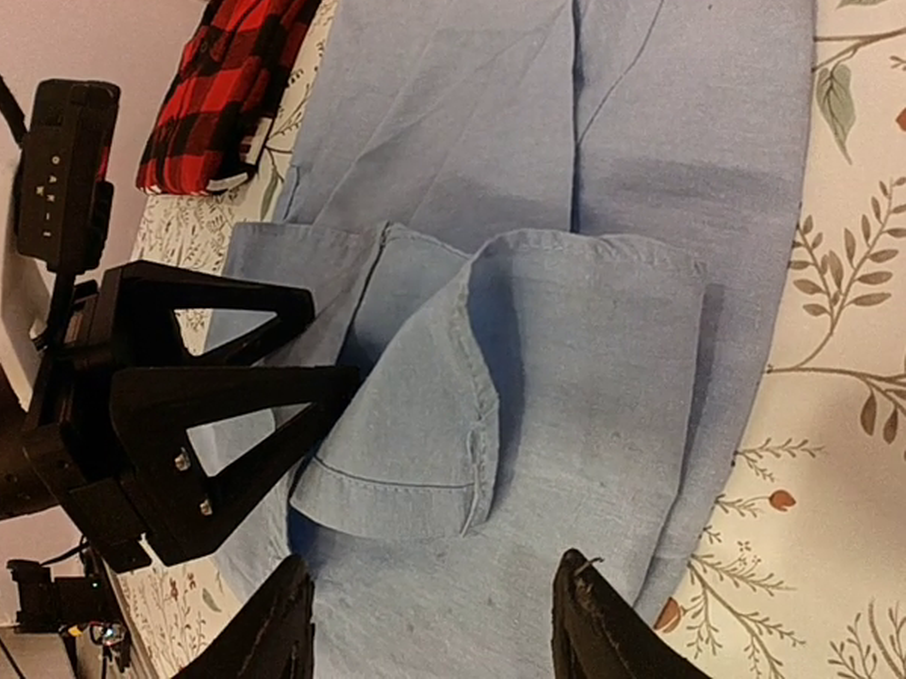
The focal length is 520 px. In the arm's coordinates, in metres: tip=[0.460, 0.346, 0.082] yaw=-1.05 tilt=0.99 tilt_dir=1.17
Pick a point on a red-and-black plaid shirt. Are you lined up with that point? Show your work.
Red-and-black plaid shirt: at (233, 67)
Going straight down, the gripper lands at: (562, 538)
Offset right in the picture ≈ -0.229 m
Offset up in the picture ≈ 0.312 m
Picture right, in the arm's axes = (cos(yaw), sin(yaw)) = (cos(-1.05), sin(-1.05)) = (0.498, -0.867)
Picture up, in the arm's axes = (-sin(yaw), cos(yaw)) = (0.867, 0.498)
Move = offset right · picture right + offset up · picture up = -0.229 · (0.498, -0.867) + 0.312 · (0.867, 0.498) = (0.156, 0.354) m
Target = tip + move = (0.460, 0.346) + (0.156, 0.354) = (0.616, 0.700) m
Distance to move = √(0.156² + 0.354²) = 0.387 m
Lined up (within 0.02 m)? 0.387 ≥ 0.02, so no
